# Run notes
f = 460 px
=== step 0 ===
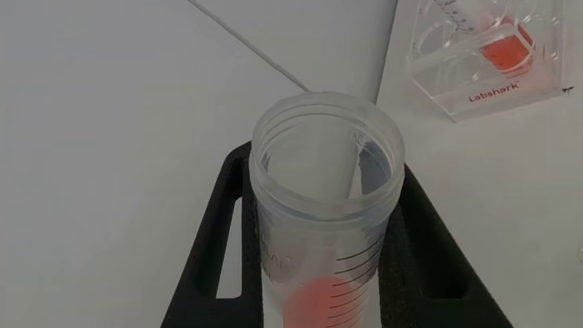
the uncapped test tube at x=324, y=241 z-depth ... 9.8 centimeters
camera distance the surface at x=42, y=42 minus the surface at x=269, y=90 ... -11.2 centimeters
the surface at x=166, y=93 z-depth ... 33.9 centimeters
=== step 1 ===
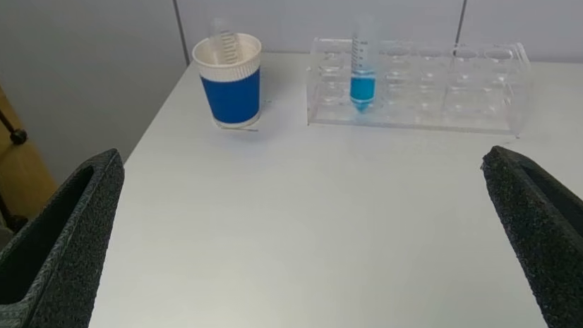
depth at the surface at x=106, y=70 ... 81.1 centimeters
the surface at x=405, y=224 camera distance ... 43.4 centimeters
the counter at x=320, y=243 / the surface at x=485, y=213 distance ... 16.2 centimeters
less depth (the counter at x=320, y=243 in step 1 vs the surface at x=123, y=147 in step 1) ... the counter at x=320, y=243 in step 1
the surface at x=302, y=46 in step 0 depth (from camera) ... 44.0 centimeters
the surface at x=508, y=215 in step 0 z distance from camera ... 32.5 centimeters
